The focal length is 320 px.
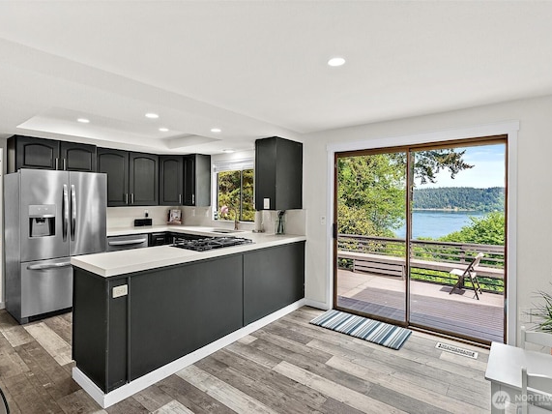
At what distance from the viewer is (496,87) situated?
264 cm

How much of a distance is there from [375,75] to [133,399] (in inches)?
118

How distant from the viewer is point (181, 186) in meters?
5.68

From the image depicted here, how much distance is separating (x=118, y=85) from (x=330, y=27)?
1.61 meters

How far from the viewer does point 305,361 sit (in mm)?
2916

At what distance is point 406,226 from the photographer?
3.74 metres

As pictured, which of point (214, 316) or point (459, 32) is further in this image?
point (214, 316)

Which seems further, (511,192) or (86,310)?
(511,192)

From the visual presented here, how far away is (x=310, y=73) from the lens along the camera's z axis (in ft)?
7.71

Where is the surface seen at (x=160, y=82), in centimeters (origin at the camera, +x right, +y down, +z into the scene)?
(-91, -98, 252)

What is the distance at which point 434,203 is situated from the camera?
11.8ft

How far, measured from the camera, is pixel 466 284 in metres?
3.67

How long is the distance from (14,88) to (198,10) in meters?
1.66

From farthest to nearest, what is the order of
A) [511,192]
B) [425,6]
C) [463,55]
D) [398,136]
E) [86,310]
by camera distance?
[398,136], [511,192], [86,310], [463,55], [425,6]

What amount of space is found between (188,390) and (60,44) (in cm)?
253

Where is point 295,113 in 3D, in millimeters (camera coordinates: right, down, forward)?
(204, -998, 3417)

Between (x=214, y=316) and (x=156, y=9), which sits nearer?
(x=156, y=9)

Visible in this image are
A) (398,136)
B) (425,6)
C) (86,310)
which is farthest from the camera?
(398,136)

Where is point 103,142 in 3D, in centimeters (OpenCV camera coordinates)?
(-240, -90, 442)

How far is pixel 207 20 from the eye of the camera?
1656 mm

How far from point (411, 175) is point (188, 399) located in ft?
10.3

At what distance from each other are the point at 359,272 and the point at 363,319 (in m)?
0.69

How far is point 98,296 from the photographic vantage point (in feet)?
7.69
